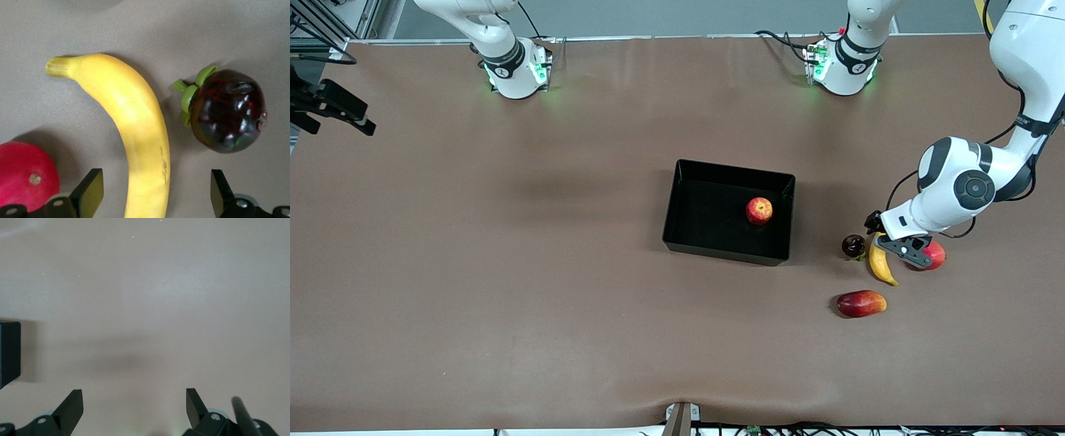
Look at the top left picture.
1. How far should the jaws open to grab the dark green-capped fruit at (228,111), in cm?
5.1 cm.
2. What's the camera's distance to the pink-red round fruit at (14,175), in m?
0.159 m.
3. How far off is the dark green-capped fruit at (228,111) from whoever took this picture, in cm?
14.9 cm.
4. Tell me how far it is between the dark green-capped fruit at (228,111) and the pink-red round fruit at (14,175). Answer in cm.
15.9 cm.
